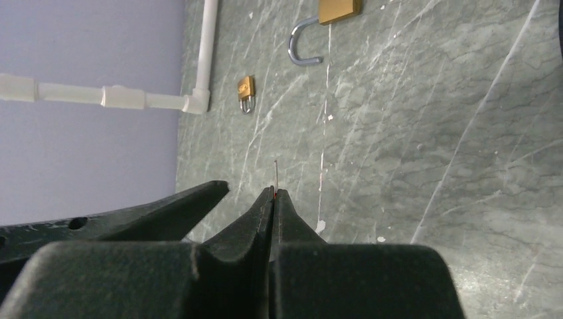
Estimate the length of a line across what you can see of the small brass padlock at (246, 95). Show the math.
Actual span ≈ 5.8 cm
Endpoints: (245, 76), (247, 113)
Span in the image = √((247 − 245)² + (113 − 76)²) = 37 px
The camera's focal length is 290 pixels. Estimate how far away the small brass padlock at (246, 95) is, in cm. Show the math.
Distance from the camera = focal length × actual span ÷ span in the image = 290 × 5.8 ÷ 37 = 45.5 cm
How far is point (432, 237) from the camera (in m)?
0.240
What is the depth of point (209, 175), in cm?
57.7
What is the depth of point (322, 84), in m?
0.342
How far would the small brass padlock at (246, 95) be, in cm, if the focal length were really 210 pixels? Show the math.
Distance from the camera = focal length × actual span ÷ span in the image = 210 × 5.8 ÷ 37 = 32.9 cm
